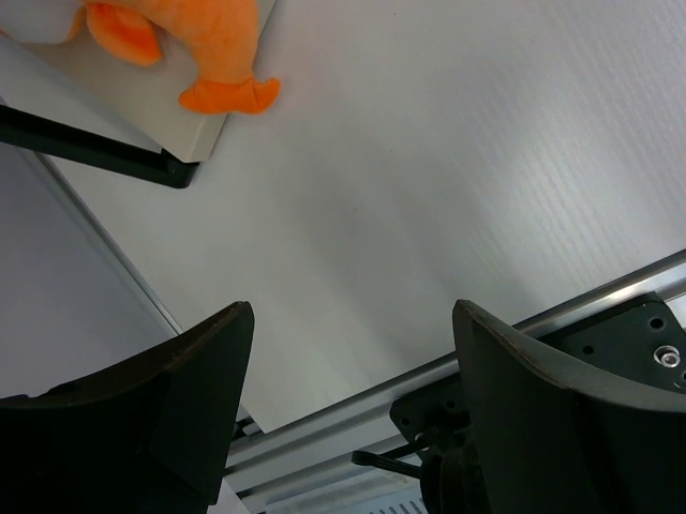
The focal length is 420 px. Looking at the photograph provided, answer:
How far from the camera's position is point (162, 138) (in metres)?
0.276

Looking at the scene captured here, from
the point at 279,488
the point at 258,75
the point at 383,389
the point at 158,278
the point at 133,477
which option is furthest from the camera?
the point at 279,488

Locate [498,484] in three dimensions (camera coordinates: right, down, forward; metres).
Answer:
(0.037, 0.056, 0.102)

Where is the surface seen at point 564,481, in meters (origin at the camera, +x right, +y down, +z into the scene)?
(0.037, 0.038, 0.070)

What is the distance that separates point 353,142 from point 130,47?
0.452 feet

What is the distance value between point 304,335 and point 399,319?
7.9 cm

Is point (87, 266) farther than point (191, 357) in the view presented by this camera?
Yes

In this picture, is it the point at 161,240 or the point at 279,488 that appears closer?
the point at 161,240

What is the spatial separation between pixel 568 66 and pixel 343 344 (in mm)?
233

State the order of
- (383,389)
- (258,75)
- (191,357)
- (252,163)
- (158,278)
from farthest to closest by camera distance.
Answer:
(158,278), (383,389), (252,163), (258,75), (191,357)

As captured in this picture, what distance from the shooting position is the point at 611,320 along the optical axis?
255mm

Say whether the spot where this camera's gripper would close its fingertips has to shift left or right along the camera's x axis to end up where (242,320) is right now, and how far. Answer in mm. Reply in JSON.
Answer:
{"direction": "left", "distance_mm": 35}

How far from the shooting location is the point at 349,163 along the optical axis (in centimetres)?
27.4

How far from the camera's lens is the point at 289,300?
326 millimetres

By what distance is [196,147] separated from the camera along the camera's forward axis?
275mm

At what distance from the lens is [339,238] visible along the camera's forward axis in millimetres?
295

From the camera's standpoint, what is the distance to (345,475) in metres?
0.373

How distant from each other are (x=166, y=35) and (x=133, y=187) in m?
0.133

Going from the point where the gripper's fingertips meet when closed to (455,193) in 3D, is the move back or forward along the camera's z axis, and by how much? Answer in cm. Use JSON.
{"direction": "forward", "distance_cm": 11.3}

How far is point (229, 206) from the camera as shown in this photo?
1.024ft

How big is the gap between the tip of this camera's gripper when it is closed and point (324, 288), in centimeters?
16.5

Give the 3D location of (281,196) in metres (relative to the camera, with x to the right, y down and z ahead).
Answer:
(-0.048, -0.043, 0.297)

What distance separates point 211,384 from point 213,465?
0.073 feet

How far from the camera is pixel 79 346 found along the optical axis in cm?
37.5

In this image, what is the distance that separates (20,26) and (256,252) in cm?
18.5

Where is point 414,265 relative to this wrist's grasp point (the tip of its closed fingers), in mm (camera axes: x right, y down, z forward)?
(44, -14, 137)
